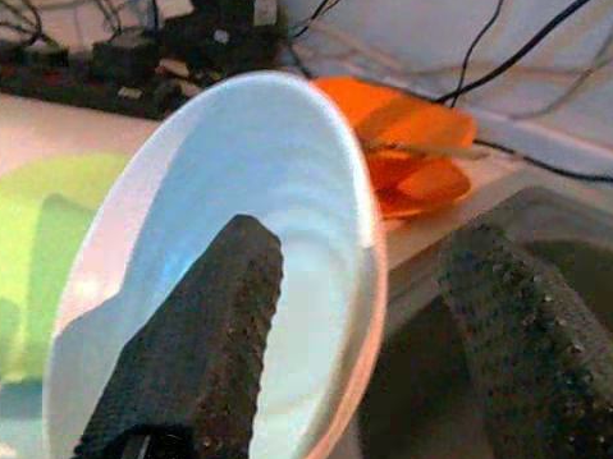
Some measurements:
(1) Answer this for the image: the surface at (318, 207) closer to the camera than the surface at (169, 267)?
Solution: Yes
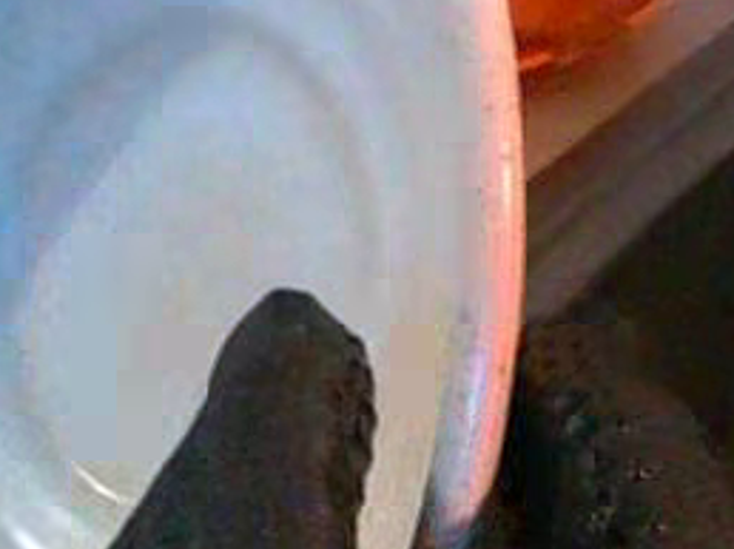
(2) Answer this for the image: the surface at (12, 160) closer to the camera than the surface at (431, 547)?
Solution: No
